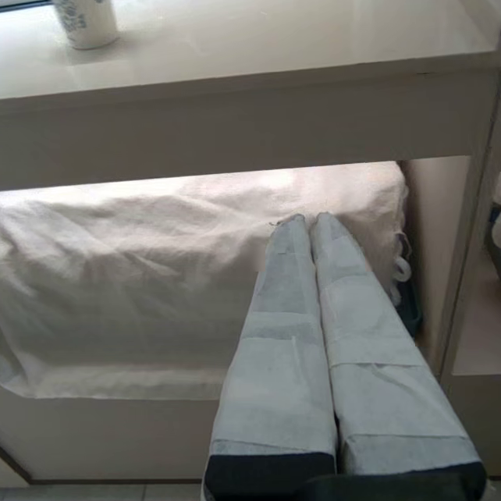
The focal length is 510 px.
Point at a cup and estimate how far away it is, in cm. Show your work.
Location: (82, 7)
Opposite edges: (56, 12), (112, 2)
Apparent size = sqrt((112 - 56)^2 + (12 - 2)^2) = 57 px
Physical size: about 5.6 cm
Depth = focal length * physical size / apparent size = 510 * 5.6 / 57 = 50.1 cm
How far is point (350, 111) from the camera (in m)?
0.460
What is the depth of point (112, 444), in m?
0.971
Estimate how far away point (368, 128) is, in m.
0.473
